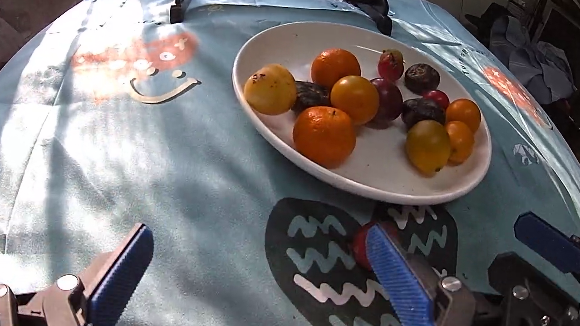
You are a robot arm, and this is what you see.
Given that the plate seen at (378,171) won't move, must the yellow fruit seen at (270,89) go left or right to reach it? Right
In this gripper camera view, is the yellow fruit seen at (270,89) narrow enough to fit between fingers that open to 60 mm? (Y/N) Y
in the photo, does the yellow fruit seen at (270,89) have to go down or up to get to the plate seen at (378,171)? Down
